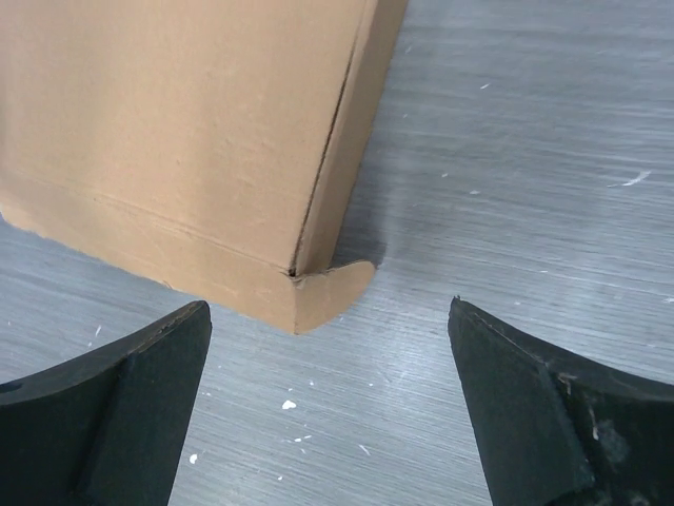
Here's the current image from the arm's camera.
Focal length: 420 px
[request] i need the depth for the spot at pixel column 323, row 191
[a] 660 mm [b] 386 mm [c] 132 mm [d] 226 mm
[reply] [d]
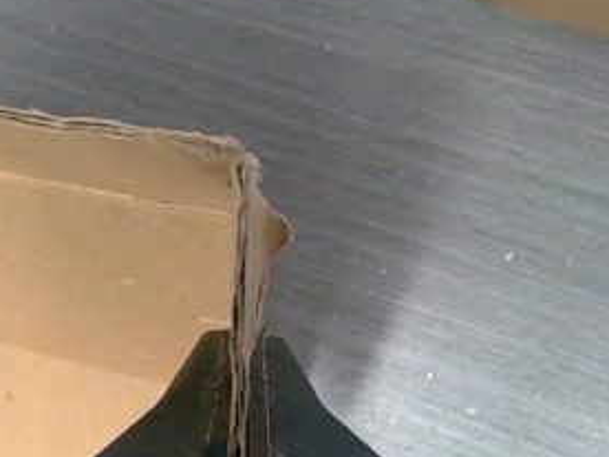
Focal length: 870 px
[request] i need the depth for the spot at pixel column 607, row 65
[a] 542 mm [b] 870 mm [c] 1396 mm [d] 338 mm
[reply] [d]
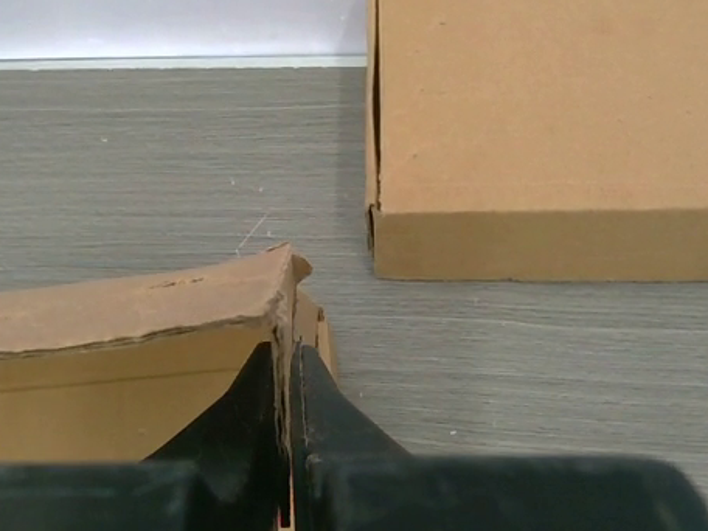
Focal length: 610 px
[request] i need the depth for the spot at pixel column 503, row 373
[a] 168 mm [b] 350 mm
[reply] [b]
